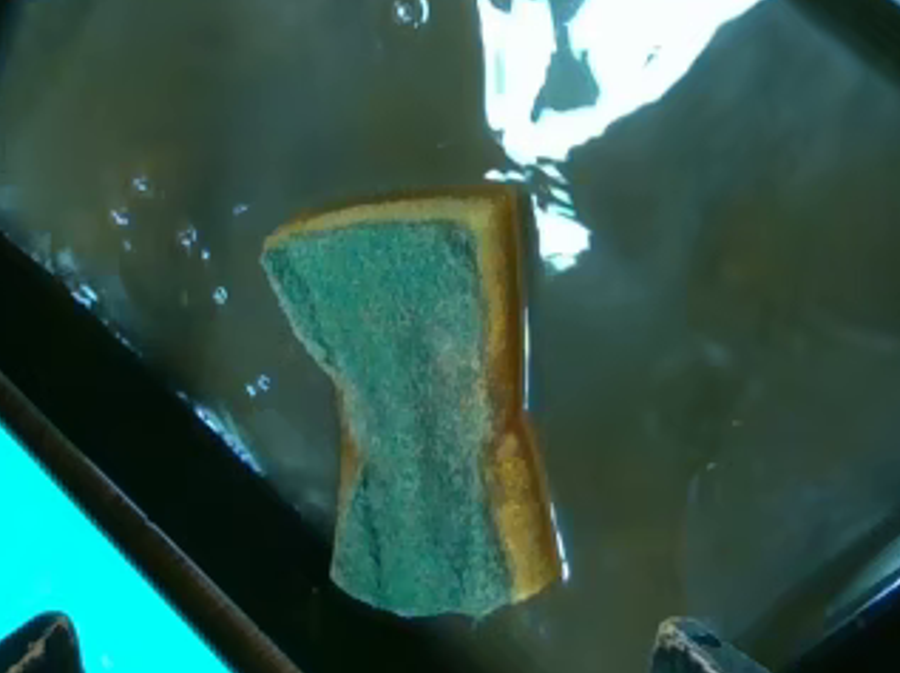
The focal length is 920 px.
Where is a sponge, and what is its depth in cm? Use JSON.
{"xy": [427, 401], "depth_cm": 20.4}
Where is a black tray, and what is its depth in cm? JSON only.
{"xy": [881, 308], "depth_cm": 17.7}
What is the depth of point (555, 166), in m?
0.197
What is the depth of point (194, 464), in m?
0.250
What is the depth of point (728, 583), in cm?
20.6
